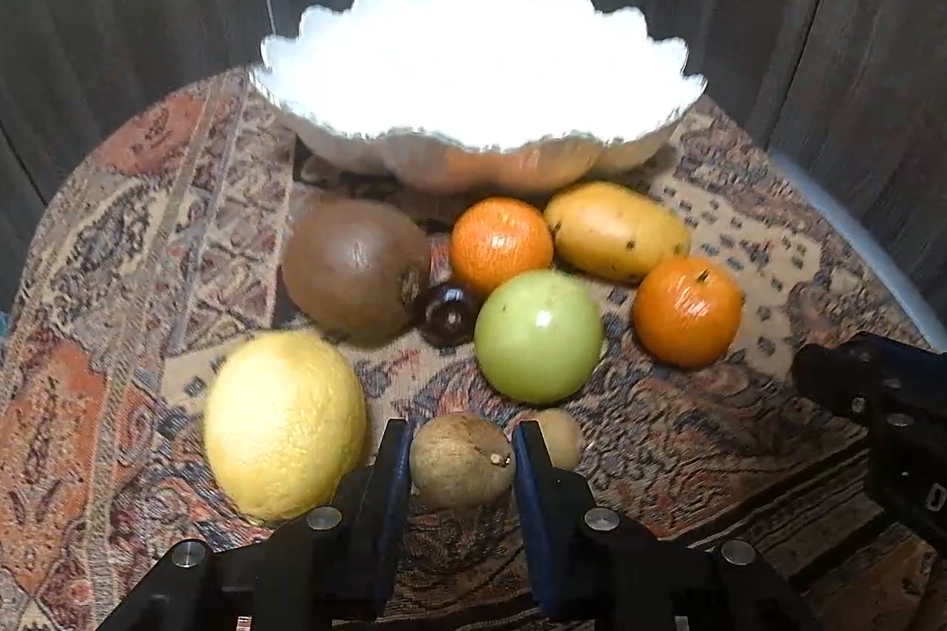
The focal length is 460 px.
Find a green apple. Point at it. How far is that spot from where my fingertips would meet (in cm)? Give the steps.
Where the fingertips would meet: at (461, 437), depth: about 13.1 cm
Green apple: at (539, 331), depth: about 15.2 cm
Forward = object depth - fingertip depth = 15.2 - 13.1 = 2.1 cm
Right of the fingertips: about 2.6 cm
Down from the fingertips: about -3.1 cm
Straight-line distance = sqrt(forward^2 + right^2 + down^2) = sqrt(2.1^2 + 2.6^2 + (-3.1)^2) = 4.6 cm
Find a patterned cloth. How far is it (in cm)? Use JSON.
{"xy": [151, 267], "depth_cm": 21.4}
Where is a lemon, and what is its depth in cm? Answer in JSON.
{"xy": [283, 415], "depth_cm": 12.1}
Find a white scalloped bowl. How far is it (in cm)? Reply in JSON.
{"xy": [444, 86], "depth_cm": 32.0}
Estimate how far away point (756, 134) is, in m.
0.400
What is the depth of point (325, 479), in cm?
12.5
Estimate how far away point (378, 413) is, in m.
0.172
